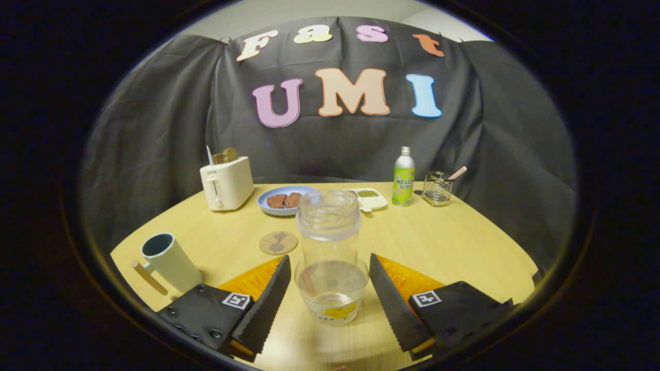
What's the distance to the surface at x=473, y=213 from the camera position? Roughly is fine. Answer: Its depth is about 0.38m.
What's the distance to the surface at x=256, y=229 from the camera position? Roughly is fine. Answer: Its depth is about 0.37m.
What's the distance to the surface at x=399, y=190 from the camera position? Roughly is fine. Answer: Its depth is about 0.44m.
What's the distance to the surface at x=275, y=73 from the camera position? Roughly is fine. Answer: Its depth is about 0.63m.
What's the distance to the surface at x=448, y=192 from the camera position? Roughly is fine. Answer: Its depth is about 0.43m.
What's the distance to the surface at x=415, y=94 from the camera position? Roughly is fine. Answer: Its depth is about 0.59m.
